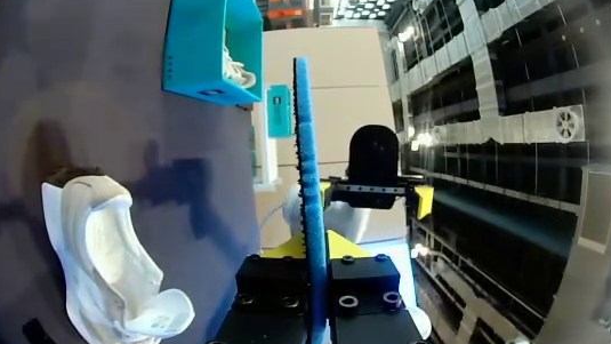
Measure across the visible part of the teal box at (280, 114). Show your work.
Real span: about 40.6 cm
Edges: (280, 85), (280, 137)
Span in pixels = 137 - 85 = 52 px
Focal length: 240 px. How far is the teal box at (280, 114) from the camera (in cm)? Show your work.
Distance = focal length * real span / span in pixels = 240 * 40.6 / 52 = 187.4 cm
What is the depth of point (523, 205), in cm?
332.4
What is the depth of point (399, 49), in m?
7.667
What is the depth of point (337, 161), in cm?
236.4
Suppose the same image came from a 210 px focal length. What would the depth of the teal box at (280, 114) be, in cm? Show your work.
Distance = focal length * real span / span in pixels = 210 * 40.6 / 52 = 164.0 cm
